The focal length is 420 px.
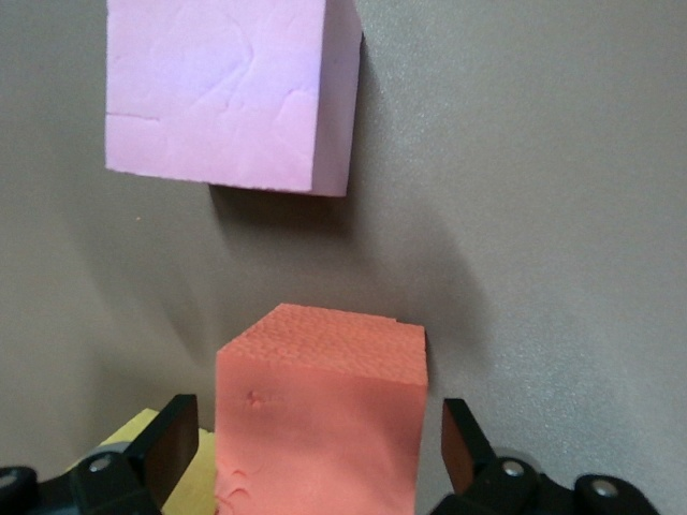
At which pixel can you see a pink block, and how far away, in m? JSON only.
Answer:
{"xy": [225, 92], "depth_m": 0.106}

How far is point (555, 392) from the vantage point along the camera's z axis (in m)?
0.16

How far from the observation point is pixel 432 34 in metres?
0.15

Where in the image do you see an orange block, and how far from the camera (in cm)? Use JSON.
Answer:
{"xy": [321, 414], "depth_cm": 11.4}

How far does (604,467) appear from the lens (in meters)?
0.16

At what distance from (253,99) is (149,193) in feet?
0.32

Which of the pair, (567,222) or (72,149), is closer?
(567,222)

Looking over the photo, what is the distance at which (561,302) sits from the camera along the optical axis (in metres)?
0.16

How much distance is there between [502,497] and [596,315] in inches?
3.58

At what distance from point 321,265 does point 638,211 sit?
119 mm

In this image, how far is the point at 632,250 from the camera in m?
0.15

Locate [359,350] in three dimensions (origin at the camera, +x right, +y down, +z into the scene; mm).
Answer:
(4, 27, 130)

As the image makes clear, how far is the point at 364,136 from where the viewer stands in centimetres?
16.1

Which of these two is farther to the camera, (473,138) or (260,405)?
(473,138)

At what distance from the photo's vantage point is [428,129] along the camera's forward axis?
157mm

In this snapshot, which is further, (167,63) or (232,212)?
(232,212)

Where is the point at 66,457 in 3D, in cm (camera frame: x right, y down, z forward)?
(-13.9, 9.7, 20.4)

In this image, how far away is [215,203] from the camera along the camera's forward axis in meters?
0.17

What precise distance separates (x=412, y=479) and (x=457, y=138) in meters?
0.12
